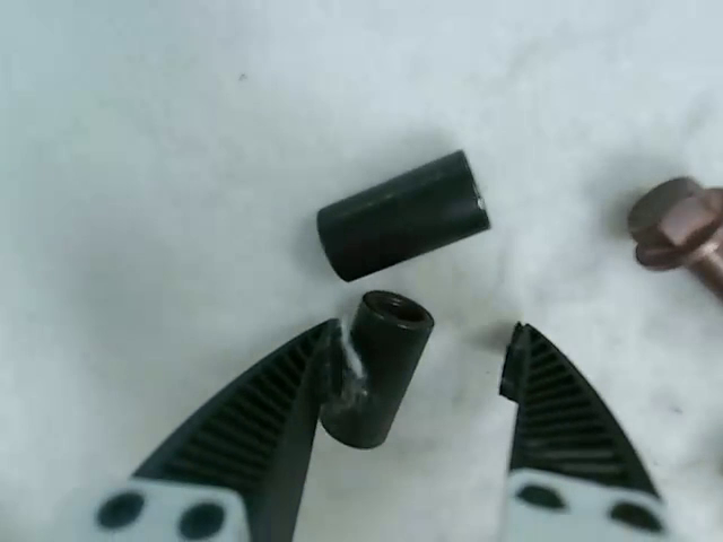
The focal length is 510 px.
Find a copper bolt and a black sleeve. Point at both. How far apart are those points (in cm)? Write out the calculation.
Copper bolt: pixel (676, 224), depth ≈ 11.9 cm
Black sleeve: pixel (377, 367), depth ≈ 12.7 cm
Offset across the image ≈ 7.8 cm
Depth offset = 12.7 - 11.9 = 0.8 cm
Straight-line distance = √(offset across the image² + depth offset²) = √(7.8² + 0.8²) = 7.8 cm
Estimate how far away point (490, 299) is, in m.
0.145
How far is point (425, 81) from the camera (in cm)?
13.1
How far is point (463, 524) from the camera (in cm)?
16.4
